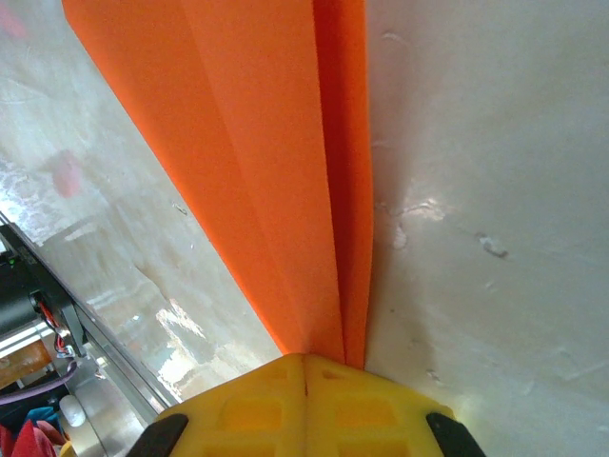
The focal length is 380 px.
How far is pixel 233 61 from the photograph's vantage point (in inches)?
2.64

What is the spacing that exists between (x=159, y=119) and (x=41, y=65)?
0.09 meters

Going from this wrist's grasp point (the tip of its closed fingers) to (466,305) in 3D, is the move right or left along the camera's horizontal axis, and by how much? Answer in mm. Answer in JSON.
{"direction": "right", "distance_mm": 24}

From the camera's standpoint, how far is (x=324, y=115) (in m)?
0.06

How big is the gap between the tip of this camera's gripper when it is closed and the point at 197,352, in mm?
69

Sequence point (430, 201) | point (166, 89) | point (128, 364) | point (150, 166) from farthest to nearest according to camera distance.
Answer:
point (128, 364) > point (150, 166) > point (166, 89) > point (430, 201)

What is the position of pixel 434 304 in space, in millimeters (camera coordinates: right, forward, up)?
(21, 61, -12)

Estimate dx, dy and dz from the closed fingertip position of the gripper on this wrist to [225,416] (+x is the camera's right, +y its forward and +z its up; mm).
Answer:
(-15, -26, 2)

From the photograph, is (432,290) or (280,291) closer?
(432,290)

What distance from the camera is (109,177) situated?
13.9 cm

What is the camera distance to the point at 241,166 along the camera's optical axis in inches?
3.06

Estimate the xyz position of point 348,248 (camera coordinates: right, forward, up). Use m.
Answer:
(0.008, 0.067, -0.003)

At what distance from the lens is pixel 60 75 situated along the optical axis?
13.4 centimetres

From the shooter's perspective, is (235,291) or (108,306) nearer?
(235,291)

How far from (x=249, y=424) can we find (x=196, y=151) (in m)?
0.06

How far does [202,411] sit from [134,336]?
0.538ft

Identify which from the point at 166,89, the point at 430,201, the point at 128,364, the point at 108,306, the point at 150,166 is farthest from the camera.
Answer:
the point at 128,364

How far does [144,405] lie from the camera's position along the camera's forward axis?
27.0 centimetres

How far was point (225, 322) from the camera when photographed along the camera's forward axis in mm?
118

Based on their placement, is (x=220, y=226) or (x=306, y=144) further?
(x=220, y=226)

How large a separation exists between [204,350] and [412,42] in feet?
0.41

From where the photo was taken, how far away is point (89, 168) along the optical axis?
151 mm

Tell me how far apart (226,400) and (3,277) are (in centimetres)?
37.9

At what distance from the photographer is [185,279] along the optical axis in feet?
0.42

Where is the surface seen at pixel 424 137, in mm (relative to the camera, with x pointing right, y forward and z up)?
(16, 51, 13)

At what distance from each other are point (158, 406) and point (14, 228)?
274 millimetres

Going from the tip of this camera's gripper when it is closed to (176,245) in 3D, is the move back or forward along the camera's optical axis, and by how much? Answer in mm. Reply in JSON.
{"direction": "forward", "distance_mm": 28}
